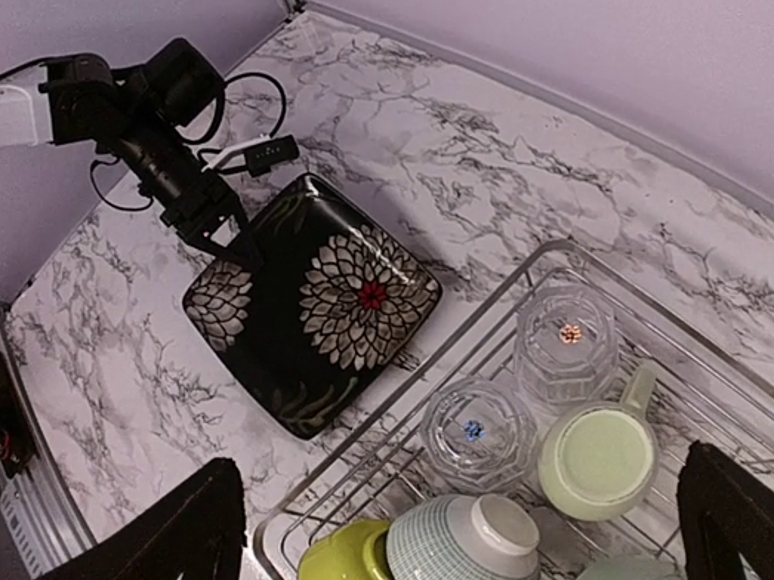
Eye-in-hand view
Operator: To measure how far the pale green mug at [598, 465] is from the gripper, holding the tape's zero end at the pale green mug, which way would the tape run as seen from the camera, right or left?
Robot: left
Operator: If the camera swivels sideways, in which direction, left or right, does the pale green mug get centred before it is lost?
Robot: right
